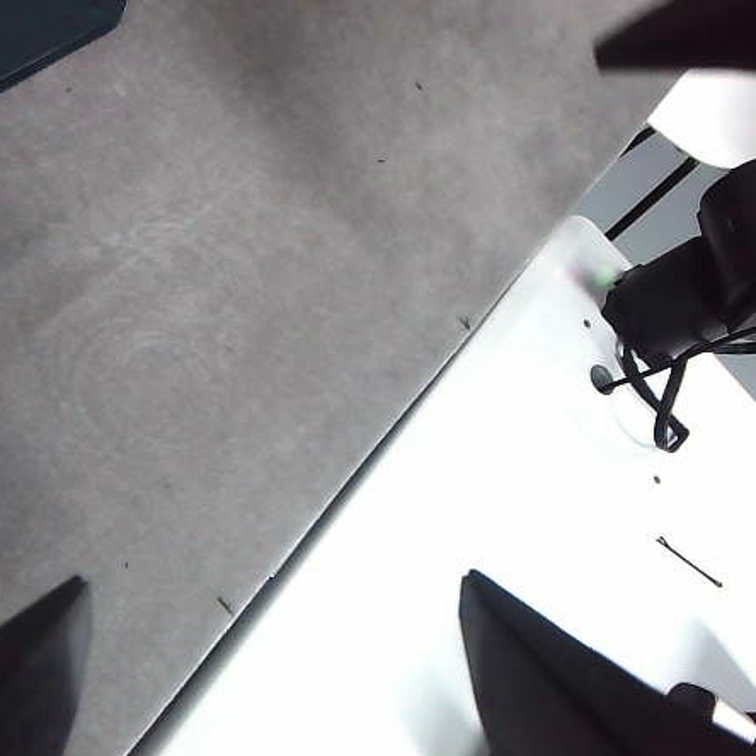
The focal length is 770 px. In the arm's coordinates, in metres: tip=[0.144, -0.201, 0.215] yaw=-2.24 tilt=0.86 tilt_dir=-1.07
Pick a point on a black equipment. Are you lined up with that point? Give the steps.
Black equipment: pixel (743, 254)
Going straight down, the gripper lands at: (62, 687)
Error right in the image ≈ 0.294 m
Error up in the image ≈ 0.204 m
Image right, in the arm's axes = (cos(yaw), sin(yaw)) = (cos(-2.24), sin(-2.24)) = (-0.620, -0.784)
Image up, in the arm's axes = (-sin(yaw), cos(yaw)) = (0.784, -0.620)
Move = error right × image right + error up × image up = 0.294 × (-0.620, -0.784) + 0.204 × (0.784, -0.620) = (-0.022, -0.357) m
Target = tip + move = (0.144, -0.201) + (-0.022, -0.357) = (0.122, -0.558) m
Distance to move = √((-0.022)² + (-0.357)²) = 0.358 m
Lined up (within 0.02 m)? 0.358 ≥ 0.02, so no
